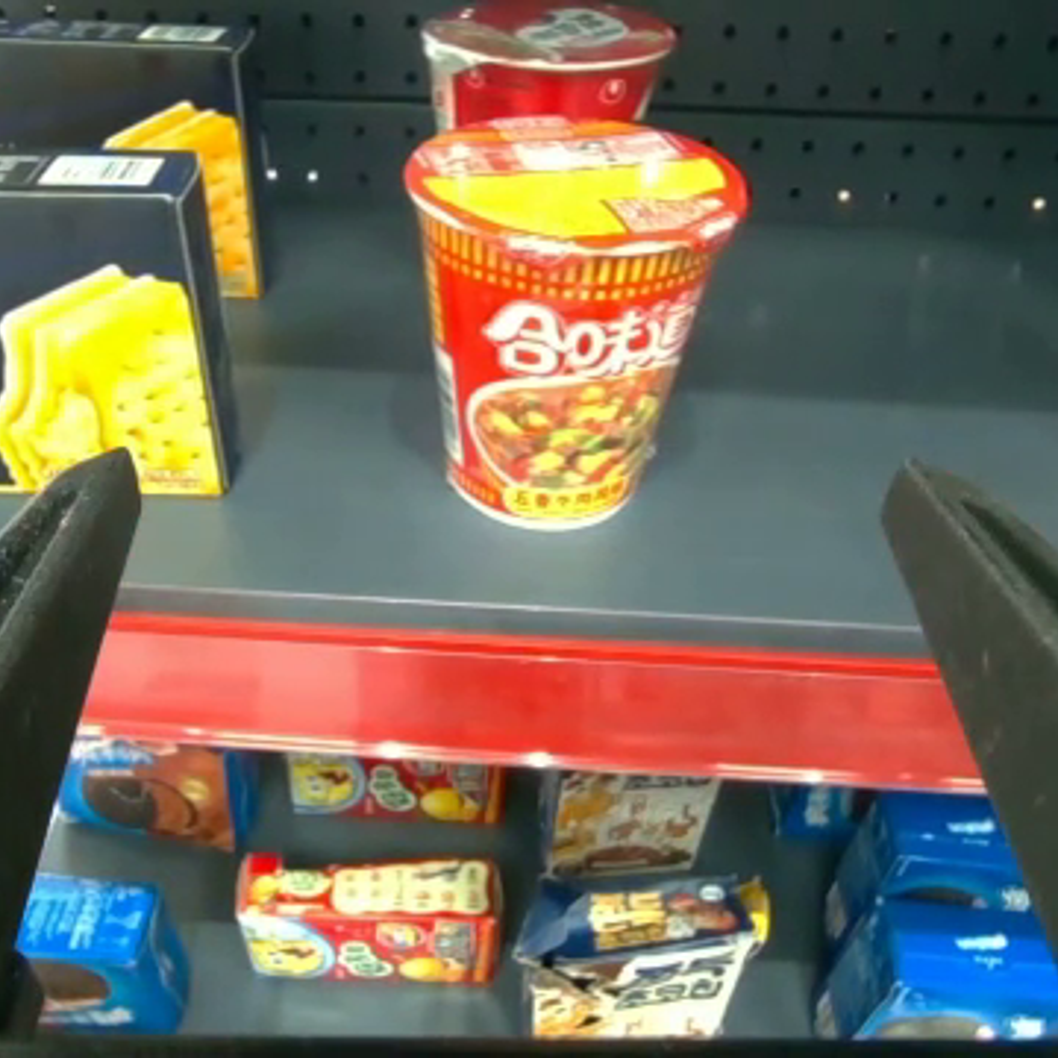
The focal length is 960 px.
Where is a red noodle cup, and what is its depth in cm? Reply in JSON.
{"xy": [583, 210], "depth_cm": 24.0}
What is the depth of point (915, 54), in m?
0.415
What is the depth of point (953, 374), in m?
0.371
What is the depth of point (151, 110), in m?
0.368
